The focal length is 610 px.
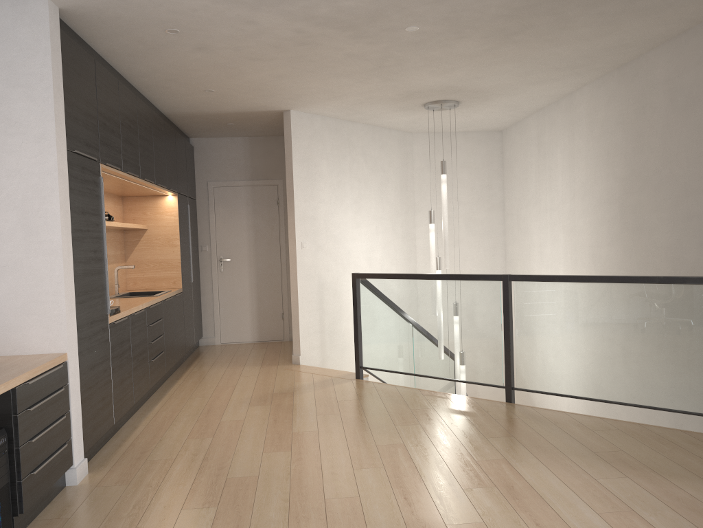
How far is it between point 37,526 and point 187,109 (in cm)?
433

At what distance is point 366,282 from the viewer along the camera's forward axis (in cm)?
564

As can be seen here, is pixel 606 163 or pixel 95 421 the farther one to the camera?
pixel 606 163

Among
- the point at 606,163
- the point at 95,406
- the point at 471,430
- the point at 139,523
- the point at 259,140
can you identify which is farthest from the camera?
the point at 259,140

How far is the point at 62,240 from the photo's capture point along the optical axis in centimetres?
338

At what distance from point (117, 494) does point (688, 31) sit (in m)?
4.73

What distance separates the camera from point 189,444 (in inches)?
159

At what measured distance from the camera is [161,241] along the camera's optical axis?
6698 millimetres

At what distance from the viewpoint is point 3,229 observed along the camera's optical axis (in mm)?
3349

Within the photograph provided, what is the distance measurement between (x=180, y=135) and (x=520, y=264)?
14.5ft

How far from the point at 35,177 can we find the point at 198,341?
4.83m

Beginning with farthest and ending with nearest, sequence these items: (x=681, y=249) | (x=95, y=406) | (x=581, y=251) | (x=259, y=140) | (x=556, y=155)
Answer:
1. (x=259, y=140)
2. (x=556, y=155)
3. (x=581, y=251)
4. (x=681, y=249)
5. (x=95, y=406)

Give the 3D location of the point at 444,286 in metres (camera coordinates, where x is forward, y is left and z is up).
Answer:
(5.11, -0.78, -0.19)

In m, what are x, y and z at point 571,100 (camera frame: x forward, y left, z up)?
(6.12, -2.21, 1.65)

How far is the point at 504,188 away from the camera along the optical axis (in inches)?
324

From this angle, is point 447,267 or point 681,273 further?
point 447,267

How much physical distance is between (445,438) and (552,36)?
288 centimetres

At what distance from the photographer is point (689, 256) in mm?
4367

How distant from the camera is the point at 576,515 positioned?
112 inches

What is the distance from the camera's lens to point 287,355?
23.1 ft

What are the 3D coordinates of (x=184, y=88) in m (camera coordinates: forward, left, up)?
(5.36, 1.47, 1.54)

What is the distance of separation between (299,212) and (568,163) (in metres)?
2.84

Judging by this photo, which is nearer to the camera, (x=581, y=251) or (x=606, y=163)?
(x=606, y=163)
